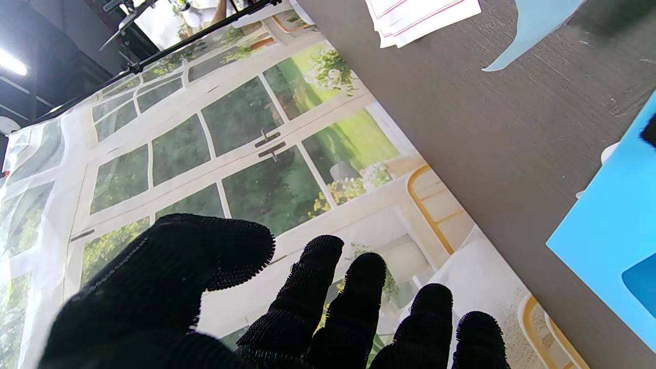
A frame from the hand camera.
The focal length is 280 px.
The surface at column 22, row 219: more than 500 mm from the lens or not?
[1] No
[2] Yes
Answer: 2
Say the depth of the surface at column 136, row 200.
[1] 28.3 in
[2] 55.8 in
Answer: 1
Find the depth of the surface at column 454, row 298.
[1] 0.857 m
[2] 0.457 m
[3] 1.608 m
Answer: 2
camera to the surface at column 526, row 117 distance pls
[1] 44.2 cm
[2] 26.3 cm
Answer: 2
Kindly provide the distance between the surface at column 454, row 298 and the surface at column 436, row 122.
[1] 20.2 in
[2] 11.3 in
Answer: 2
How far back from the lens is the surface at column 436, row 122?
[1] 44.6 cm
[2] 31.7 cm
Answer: 1
